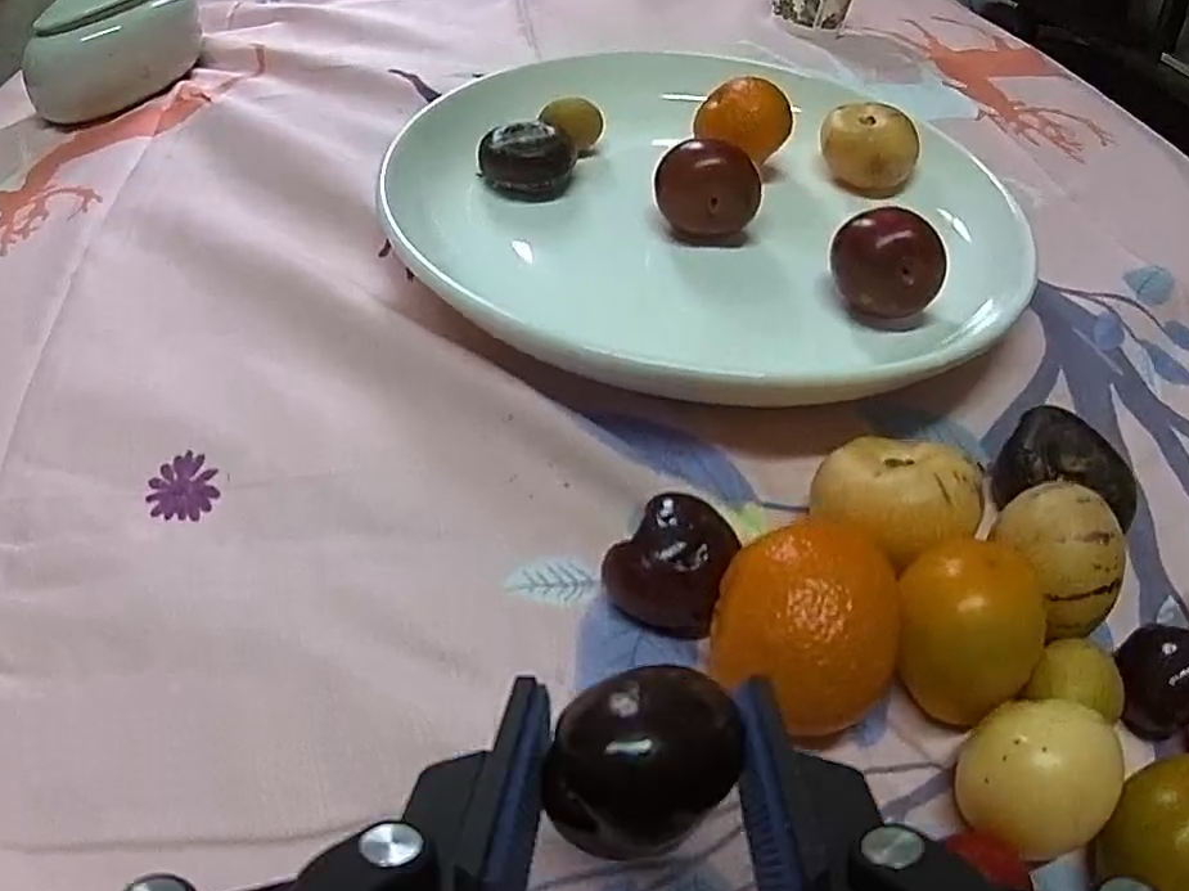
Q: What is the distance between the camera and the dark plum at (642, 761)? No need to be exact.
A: 10cm
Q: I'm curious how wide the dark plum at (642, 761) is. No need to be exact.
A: 3cm
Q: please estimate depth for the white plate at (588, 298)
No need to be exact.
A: 27cm
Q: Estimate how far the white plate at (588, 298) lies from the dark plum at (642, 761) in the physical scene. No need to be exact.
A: 19cm
